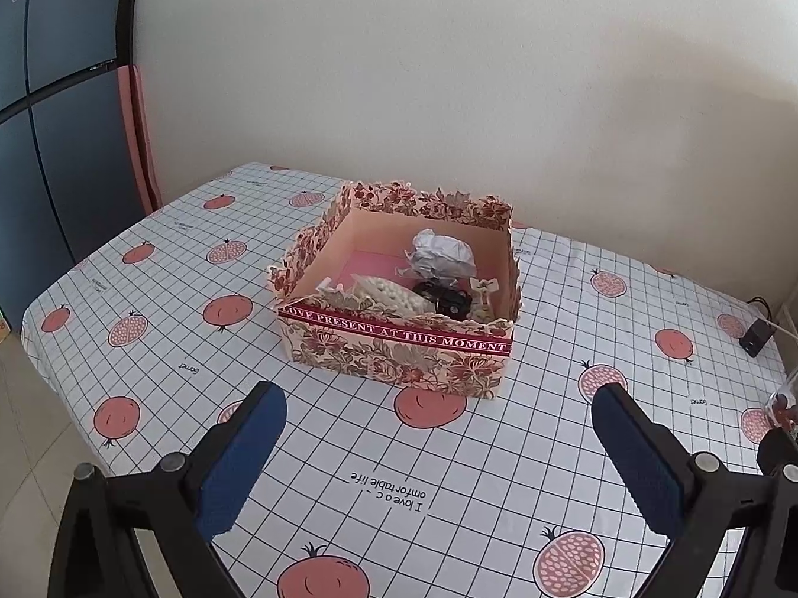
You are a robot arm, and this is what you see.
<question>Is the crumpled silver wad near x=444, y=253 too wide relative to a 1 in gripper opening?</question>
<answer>Yes</answer>
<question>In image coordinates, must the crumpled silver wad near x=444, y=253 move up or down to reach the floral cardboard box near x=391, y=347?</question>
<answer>Down</answer>
